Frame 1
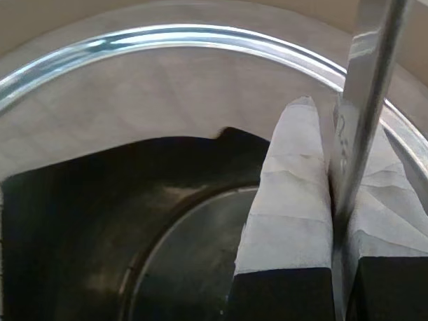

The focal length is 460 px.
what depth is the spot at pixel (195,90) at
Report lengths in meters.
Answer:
0.175
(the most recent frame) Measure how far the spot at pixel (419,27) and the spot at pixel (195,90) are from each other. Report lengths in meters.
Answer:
0.085
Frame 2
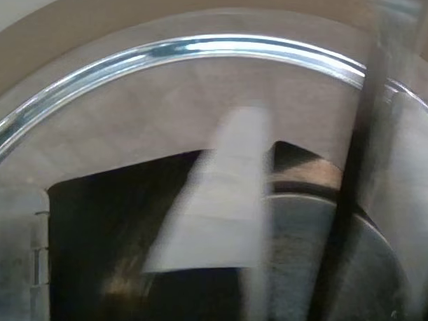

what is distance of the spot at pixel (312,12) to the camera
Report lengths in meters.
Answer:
0.167
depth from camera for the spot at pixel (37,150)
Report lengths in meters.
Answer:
0.191
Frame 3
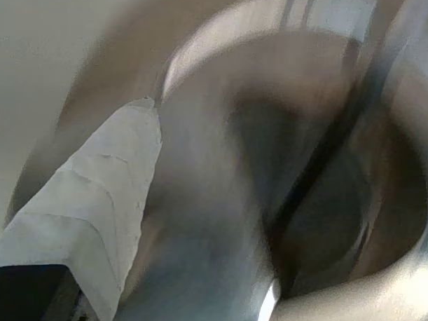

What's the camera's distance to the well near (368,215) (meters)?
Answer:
0.270
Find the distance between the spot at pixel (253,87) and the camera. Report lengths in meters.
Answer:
0.279
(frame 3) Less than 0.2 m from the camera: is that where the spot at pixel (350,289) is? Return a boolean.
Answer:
false
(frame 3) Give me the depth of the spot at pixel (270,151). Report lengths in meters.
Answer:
0.274
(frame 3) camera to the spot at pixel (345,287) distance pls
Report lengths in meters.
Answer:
0.262
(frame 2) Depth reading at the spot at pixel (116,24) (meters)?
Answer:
0.192
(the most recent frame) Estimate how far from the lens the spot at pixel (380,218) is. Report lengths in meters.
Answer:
0.270
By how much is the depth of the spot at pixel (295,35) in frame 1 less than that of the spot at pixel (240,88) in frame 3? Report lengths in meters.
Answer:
0.118
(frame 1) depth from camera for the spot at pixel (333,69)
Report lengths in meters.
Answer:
0.153
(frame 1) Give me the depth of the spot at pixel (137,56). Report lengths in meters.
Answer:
0.178
